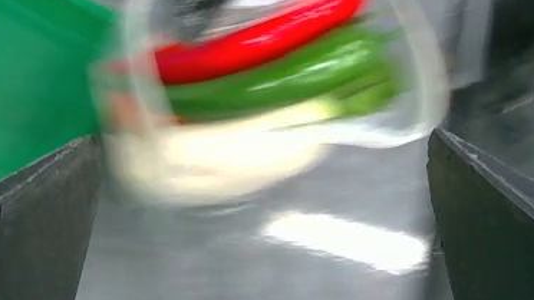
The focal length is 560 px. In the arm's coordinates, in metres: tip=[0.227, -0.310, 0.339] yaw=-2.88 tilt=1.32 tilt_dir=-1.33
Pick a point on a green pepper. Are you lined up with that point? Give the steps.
Green pepper: pixel (305, 72)
Spot straight below the gripper: (247, 275)
Gap right in the image ≈ 0.028 m
Gap up in the image ≈ 0.084 m
Image right, in the arm's axes = (cos(yaw), sin(yaw)) = (cos(-2.88), sin(-2.88)) = (-0.966, -0.259)
Image up, in the arm's axes = (-sin(yaw), cos(yaw)) = (0.259, -0.966)
Move = gap right · image right + gap up · image up = 0.028 · (-0.966, -0.259) + 0.084 · (0.259, -0.966) = (-0.005, -0.088) m
Goal = tip + move = (0.227, -0.310) + (-0.005, -0.088) = (0.222, -0.398) m
Length of the move = √((-0.005)² + (-0.088)²) = 0.088 m
Lined up (within 0.02 m)? 0.088 ≥ 0.02, so no
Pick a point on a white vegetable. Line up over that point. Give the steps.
White vegetable: pixel (218, 147)
Spot straight below the gripper: (247, 275)
Gap right in the image ≈ -0.018 m
Gap up in the image ≈ 0.046 m
Image right, in the arm's axes = (cos(yaw), sin(yaw)) = (cos(-2.88), sin(-2.88)) = (-0.966, -0.259)
Image up, in the arm's axes = (-sin(yaw), cos(yaw)) = (0.259, -0.966)
Move = gap right · image right + gap up · image up = -0.018 · (-0.966, -0.259) + 0.046 · (0.259, -0.966) = (0.029, -0.040) m
Goal = tip + move = (0.227, -0.310) + (0.029, -0.040) = (0.256, -0.350) m
Length of the move = √(0.029² + (-0.040)²) = 0.049 m
Lined up to begin with (within 0.02 m)? 0.049 ≥ 0.02, so no
